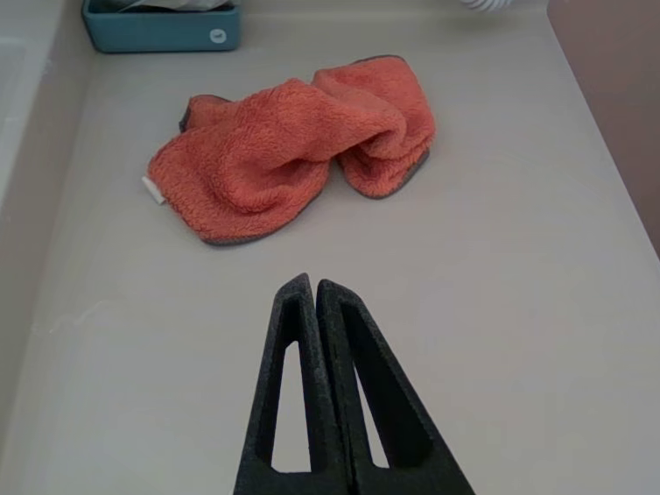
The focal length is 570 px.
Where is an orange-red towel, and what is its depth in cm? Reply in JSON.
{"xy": [239, 172], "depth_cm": 32.6}
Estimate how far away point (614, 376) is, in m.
0.31
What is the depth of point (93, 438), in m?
0.29
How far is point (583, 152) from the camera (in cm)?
38.8
